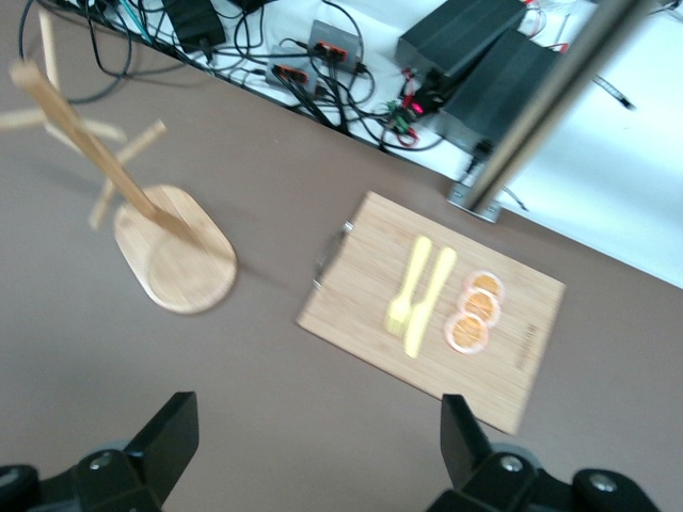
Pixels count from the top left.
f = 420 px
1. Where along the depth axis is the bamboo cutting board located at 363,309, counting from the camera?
23.4 in
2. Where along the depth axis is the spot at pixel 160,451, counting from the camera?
4.8 in
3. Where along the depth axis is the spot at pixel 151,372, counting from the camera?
22.3 in
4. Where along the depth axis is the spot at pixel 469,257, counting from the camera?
24.7 in
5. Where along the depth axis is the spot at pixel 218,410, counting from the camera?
21.8 in
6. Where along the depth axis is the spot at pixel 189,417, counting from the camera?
5.7 in
